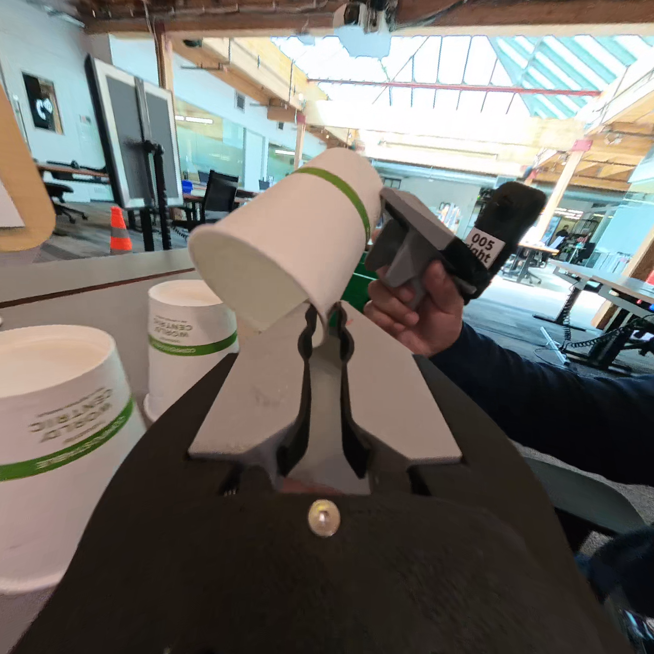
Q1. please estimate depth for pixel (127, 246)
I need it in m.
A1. approximately 1.67 metres

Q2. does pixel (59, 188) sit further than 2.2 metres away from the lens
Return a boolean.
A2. true

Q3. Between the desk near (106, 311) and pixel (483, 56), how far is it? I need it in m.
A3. approximately 6.45 metres

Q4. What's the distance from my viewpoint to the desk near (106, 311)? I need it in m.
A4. approximately 0.39 metres

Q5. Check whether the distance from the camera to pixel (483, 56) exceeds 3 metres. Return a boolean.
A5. true

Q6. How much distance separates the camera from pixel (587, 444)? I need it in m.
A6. approximately 0.31 metres

